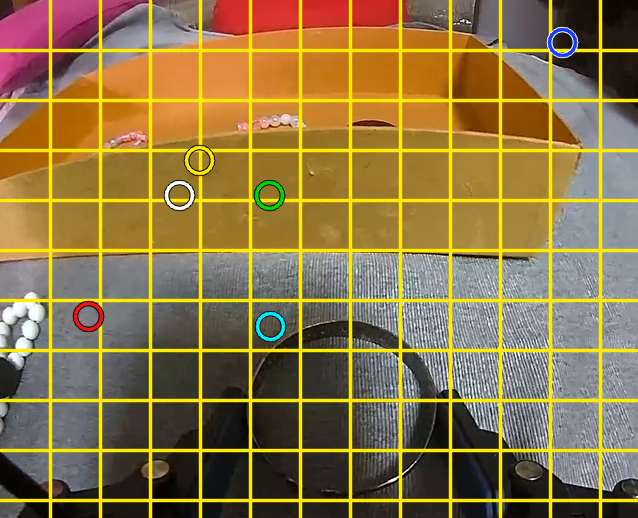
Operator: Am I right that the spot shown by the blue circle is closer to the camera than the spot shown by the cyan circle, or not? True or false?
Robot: false
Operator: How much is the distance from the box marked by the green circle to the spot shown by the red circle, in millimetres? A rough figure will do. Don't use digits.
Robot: one hundred four millimetres
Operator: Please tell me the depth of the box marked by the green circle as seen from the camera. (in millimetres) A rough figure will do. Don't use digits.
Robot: one hundred forty-nine millimetres
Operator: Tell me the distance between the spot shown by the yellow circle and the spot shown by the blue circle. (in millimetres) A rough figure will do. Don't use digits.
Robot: one thousand forty-one millimetres
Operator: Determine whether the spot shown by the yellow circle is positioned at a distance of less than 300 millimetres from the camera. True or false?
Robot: true
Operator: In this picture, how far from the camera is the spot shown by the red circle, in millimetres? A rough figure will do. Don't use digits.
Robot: one hundred fifty-six millimetres
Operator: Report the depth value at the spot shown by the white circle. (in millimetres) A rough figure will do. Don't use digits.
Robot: one hundred fifty-one millimetres
